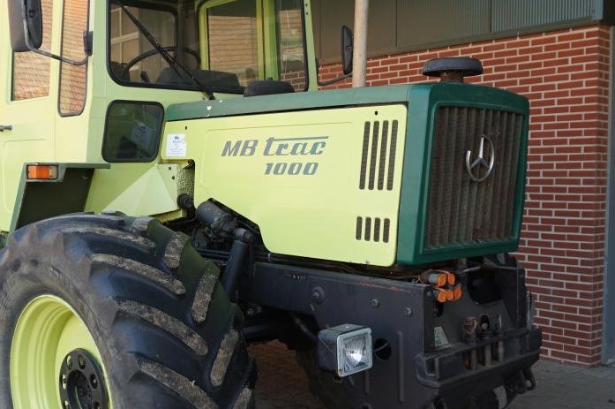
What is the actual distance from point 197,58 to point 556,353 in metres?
3.94

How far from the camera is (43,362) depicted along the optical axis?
3236mm

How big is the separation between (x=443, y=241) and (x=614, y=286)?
374 centimetres

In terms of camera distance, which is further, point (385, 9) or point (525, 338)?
point (385, 9)

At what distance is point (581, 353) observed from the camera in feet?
20.5

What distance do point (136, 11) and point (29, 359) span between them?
168cm

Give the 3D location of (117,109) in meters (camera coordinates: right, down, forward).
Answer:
(-0.88, -0.44, 3.63)

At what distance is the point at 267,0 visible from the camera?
14.1ft

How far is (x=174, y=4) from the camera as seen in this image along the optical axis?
3.90m

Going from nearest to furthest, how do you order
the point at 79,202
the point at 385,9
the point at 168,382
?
the point at 168,382, the point at 79,202, the point at 385,9

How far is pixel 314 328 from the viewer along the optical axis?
360 cm

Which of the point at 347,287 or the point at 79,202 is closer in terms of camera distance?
the point at 347,287

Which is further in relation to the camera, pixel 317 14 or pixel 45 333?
pixel 317 14

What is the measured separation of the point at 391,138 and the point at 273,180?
1.91 ft

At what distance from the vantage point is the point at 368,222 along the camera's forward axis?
10.3ft

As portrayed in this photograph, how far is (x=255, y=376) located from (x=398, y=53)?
510cm

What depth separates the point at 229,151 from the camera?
3.54m

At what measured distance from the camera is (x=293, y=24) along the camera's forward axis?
4357mm

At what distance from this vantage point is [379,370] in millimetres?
3125

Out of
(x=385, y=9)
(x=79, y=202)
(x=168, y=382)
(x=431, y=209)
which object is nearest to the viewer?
(x=168, y=382)

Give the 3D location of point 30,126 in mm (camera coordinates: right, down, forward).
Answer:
(-1446, -406, 4036)

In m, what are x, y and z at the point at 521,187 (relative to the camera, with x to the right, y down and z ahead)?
(0.98, -0.08, 3.73)

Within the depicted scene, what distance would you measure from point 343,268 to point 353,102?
0.71 metres
